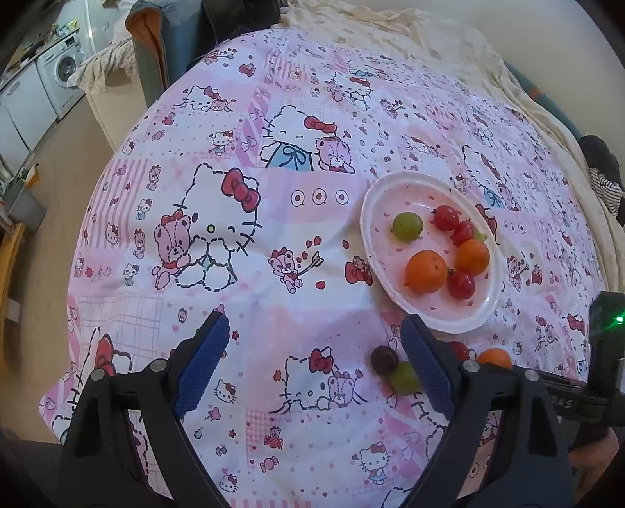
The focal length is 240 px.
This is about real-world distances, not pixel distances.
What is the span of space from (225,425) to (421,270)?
215 millimetres

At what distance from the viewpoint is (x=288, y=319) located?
0.592 feet

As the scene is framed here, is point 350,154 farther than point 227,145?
Yes

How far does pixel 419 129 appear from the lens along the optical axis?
35.3cm

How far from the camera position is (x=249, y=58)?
0.966ft

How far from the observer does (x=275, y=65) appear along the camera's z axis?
0.33 metres

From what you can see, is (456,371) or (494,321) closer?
(456,371)

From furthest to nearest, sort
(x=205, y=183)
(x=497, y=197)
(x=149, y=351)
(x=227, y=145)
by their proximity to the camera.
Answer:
(x=497, y=197) → (x=227, y=145) → (x=205, y=183) → (x=149, y=351)

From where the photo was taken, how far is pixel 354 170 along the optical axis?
0.26m

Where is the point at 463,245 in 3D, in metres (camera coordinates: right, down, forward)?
(0.171, -0.005, 0.238)

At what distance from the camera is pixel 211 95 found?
0.25 metres

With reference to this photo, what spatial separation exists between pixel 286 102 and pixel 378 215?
0.22 metres

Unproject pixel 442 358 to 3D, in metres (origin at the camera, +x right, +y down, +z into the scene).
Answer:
(0.047, 0.039, 0.072)

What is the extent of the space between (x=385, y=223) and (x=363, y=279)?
0.271 ft

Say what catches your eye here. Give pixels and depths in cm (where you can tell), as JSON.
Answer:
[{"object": "green grape", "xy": [407, 226], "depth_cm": 24.0}, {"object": "cream blanket", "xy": [390, 35]}, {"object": "white oval plate", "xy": [374, 250], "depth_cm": 22.7}, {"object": "cloth", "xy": [242, 218], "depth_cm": 21.5}, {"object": "dark grape", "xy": [385, 359], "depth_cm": 18.0}, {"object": "washing machine", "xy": [63, 70]}]

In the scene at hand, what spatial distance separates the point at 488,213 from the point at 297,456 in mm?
366

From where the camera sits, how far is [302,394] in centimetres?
16.2

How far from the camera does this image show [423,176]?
279mm
